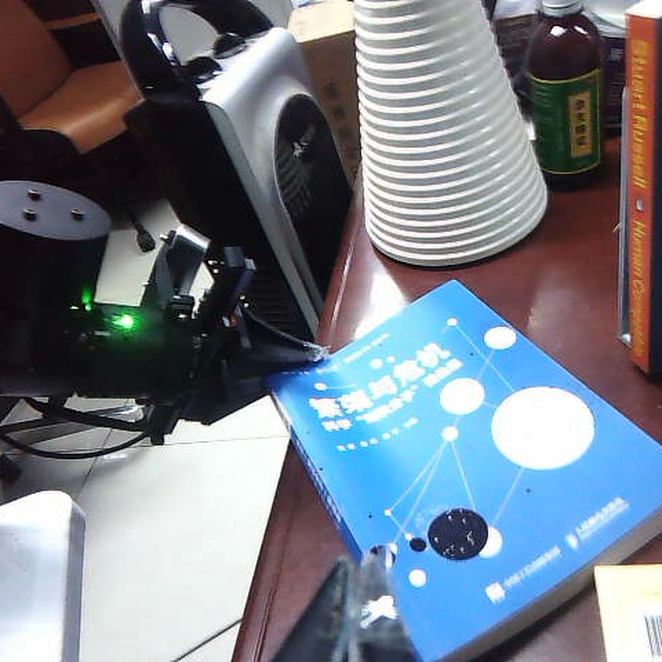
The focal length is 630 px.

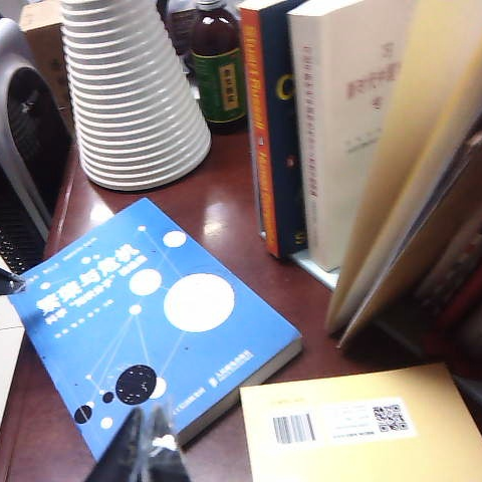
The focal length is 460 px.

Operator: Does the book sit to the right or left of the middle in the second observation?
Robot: left
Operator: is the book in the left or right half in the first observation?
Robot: right
